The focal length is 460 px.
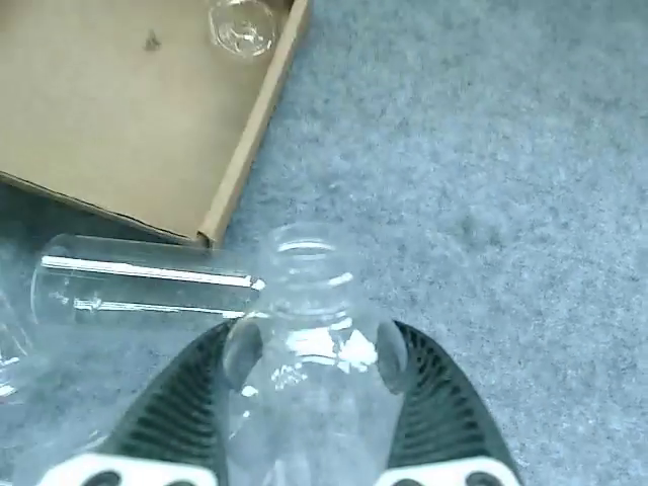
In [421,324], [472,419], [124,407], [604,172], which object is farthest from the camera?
[604,172]

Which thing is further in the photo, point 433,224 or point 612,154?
point 612,154

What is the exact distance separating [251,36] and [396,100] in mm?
85

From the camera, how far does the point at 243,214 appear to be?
22.6cm

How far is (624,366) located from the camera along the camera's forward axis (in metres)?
0.25

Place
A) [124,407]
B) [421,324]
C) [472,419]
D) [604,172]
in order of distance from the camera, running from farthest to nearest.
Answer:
[604,172], [421,324], [124,407], [472,419]

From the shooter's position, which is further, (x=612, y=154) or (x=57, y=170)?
(x=612, y=154)

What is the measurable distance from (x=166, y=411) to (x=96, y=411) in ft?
0.46

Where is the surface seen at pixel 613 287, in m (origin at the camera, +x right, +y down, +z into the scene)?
(0.154, 0.024, 0.255)

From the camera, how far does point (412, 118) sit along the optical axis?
25.3cm

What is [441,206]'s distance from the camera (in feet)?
0.81

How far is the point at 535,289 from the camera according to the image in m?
0.25

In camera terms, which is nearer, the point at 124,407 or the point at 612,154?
the point at 124,407

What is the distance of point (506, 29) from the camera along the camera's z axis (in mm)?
276

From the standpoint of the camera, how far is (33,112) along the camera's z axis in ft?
0.71

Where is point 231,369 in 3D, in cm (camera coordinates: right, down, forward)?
(-2.4, 2.9, 10.5)

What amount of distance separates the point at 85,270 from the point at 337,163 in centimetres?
13.1

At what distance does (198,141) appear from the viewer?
0.746 feet

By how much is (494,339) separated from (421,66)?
156 millimetres

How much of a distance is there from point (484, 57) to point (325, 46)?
0.10 meters

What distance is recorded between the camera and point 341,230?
0.23 m

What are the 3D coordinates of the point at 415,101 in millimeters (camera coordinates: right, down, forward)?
(45, -79, 255)

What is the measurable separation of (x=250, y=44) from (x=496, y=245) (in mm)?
170
